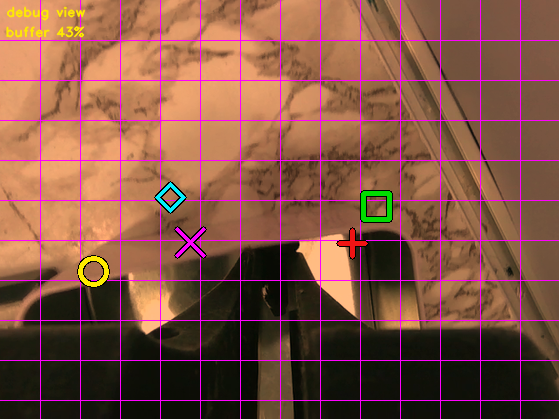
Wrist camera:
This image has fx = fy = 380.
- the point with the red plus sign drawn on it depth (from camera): 6.3 inches.
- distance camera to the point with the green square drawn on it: 6.4 inches.
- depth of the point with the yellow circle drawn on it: 4.7 inches.
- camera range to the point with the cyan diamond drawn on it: 5.9 inches.
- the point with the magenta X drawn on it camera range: 5.5 inches.
